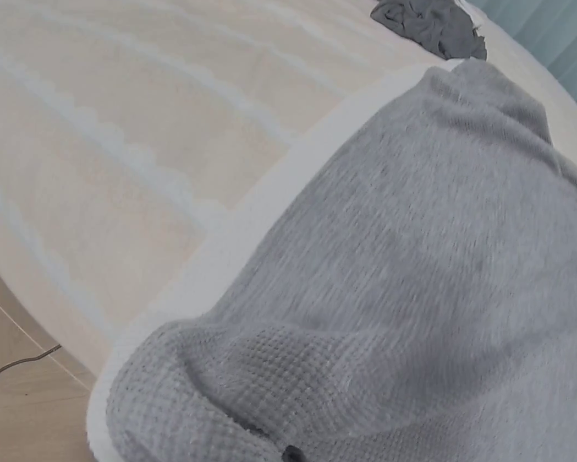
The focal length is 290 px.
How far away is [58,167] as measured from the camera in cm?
14.1

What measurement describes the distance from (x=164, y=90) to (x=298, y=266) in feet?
0.483

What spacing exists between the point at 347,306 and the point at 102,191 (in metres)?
0.140

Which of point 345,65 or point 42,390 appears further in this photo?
point 42,390

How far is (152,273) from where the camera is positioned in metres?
0.127

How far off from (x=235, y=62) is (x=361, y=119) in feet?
0.337

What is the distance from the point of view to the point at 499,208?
200 millimetres

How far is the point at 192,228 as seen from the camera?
0.138 meters

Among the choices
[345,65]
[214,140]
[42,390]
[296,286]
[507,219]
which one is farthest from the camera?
[42,390]

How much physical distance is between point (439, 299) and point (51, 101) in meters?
0.282

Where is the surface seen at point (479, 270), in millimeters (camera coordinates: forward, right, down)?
(167, 125, 20)

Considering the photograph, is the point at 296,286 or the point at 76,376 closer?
the point at 296,286

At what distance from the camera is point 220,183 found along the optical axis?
0.500ft

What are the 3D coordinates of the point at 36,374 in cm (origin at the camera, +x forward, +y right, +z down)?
(37.6, -48.6, 24.6)

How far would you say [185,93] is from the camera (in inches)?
7.06

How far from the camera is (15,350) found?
38.2 centimetres

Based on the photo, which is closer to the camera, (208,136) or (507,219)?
(208,136)

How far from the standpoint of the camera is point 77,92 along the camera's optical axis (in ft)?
0.546

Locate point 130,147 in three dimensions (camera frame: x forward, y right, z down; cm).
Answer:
(15.2, -8.9, -5.2)

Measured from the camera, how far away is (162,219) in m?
0.137

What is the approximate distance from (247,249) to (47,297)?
0.405ft

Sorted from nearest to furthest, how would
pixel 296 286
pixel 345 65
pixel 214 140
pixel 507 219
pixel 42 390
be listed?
pixel 296 286
pixel 214 140
pixel 507 219
pixel 345 65
pixel 42 390

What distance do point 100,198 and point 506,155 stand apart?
1.067 ft
